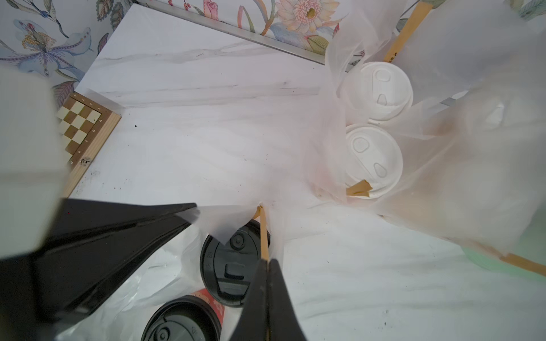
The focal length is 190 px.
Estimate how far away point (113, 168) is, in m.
0.436
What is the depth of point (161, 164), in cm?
43.0
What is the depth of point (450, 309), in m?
0.337
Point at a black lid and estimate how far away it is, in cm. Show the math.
Pixel: (184, 320)
Endpoints: (151, 318), (217, 318)
Apparent span = 217 − 151 = 66 px
Actual span ≈ 7.4 cm
Distance from the camera = focal length × actual span / apparent span = 190 × 7.4 / 66 = 21.3 cm
